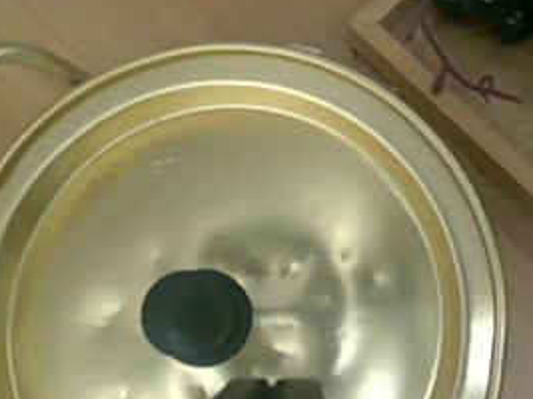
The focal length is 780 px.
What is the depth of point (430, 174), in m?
0.23
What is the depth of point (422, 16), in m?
0.29
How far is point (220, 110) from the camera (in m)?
0.25
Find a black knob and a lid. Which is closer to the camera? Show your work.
Black knob: at (196, 314), depth: about 20.3 cm
Lid: at (258, 166), depth: about 24.0 cm
Compare the depths: 20.3 < 24.0
Answer: black knob
